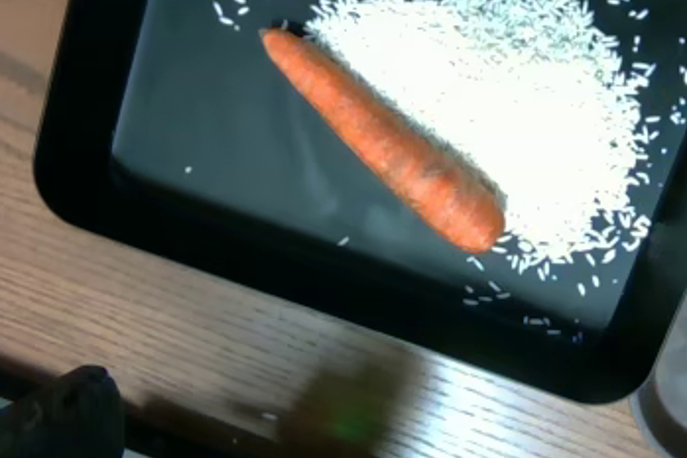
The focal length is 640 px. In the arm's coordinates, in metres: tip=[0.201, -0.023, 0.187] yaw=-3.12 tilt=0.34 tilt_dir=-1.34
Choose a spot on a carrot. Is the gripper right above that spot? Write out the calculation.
Carrot: pixel (437, 187)
Where the gripper would land: (446, 203)
Offset right in the image ≈ -0.003 m
Offset up in the image ≈ 0.006 m
Image right, in the arm's axes = (cos(yaw), sin(yaw)) = (cos(-3.12), sin(-3.12)) = (-1.000, -0.022)
Image up, in the arm's axes = (-sin(yaw), cos(yaw)) = (0.022, -1.000)
Move = offset right × image right + offset up × image up = -0.003 × (-1.000, -0.022) + 0.006 × (0.022, -1.000) = (0.003, -0.006) m
New position = tip + move = (0.201, -0.023) + (0.003, -0.006) = (0.204, -0.029) m
Distance to move = √(0.003² + (-0.006)²) = 0.007 m
Lined up (within 0.02 m)? 0.007 < 0.02, so yes
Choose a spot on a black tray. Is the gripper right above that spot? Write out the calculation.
Black tray: pixel (201, 217)
Where the gripper would land: (446, 203)
Offset right in the image ≈ -0.116 m
Offset up in the image ≈ -0.014 m
Image right, in the arm's axes = (cos(yaw), sin(yaw)) = (cos(-3.12), sin(-3.12)) = (-1.000, -0.022)
Image up, in the arm's axes = (-sin(yaw), cos(yaw)) = (0.022, -1.000)
Move = offset right × image right + offset up × image up = -0.116 × (-1.000, -0.022) + (-0.014) × (0.022, -1.000) = (0.116, 0.017) m
New position = tip + move = (0.201, -0.023) + (0.116, 0.017) = (0.317, -0.006) m
Distance to move = √(0.116² + 0.017²) = 0.117 m
Lined up (within 0.02 m)? 0.117 ≥ 0.02, so no
